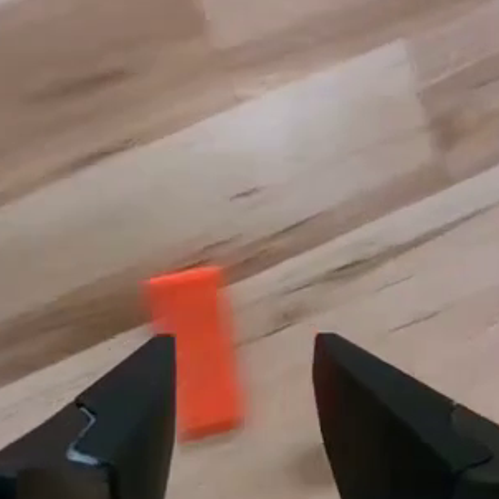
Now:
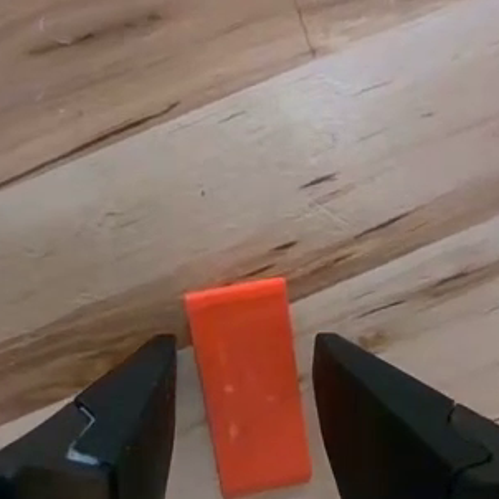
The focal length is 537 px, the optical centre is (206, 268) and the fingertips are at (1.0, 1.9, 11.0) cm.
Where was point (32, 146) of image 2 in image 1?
[25, 171]
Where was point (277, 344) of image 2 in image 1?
[218, 318]
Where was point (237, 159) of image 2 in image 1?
[182, 179]
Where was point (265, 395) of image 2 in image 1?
[207, 358]
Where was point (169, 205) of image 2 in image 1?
[133, 214]
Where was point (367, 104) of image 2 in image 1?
[280, 137]
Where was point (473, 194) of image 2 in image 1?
[362, 201]
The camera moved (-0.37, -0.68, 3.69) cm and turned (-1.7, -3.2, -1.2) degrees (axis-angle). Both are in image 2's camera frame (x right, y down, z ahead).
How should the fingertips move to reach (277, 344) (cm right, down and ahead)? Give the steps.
In image 1: (218, 318)
Lens distortion: small
With the camera's turn undone = (218, 318) rotated by (1.7, 3.2, 1.2) degrees = (247, 303)
Shift in y = 303 − 344 = -41 px
Pixels from centre = 303 − 268 = 35 px
Depth = (focal length × move down − pixels from centre × move ahead) / shift = (537 × (-0.68) − 35 × 3.69) / (-41) = (-365.16 − 129.15) / (-41) = -494.31 / (-41) = 12.1 cm
Right of the camera = (x − centre x) × depth / focal length = (277 − 206) × 12.1 / 537 = 1.6 cm
Down from the camera = (y − centre y) × depth / focal length = (344 − 268) × 12.1 / 537 = 1.7 cm
Offset = (right, down, depth) − fingertips = (1.6, 1.7, 12.1) − (1.0, 1.9, 11.0) = (0.6, -0.2, 1.1) cm
Between the fingers? maybe
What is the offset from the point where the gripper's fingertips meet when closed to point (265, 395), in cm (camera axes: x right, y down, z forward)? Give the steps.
In image 1: (207, 358)
Lens distortion: small
With the camera's turn undone = (207, 358) rotated by (1.7, 3.2, 1.2) degrees = (235, 342)
Shift in y = 342 − 395 = -53 px
Pixels from centre = 342 − 268 = 74 px
Depth = (focal length × move down − pixels from centre × move ahead) / shift = (537 × (-0.68) − 74 × 3.69) / (-53) = (-365.16 − 273.06) / (-53) = -638.22 / (-53) = 12.0 cm
Right of the camera = (x − centre x) × depth / focal length = (265 − 206) × 12.0 / 537 = 1.3 cm
Down from the camera = (y − centre y) × depth / focal length = (395 − 268) × 12.0 / 537 = 2.8 cm
Offset = (right, down, depth) − fingertips = (1.3, 2.8, 12.0) − (1.0, 1.9, 11.0) = (0.3, 0.9, 1.0) cm
Between the fingers? maybe
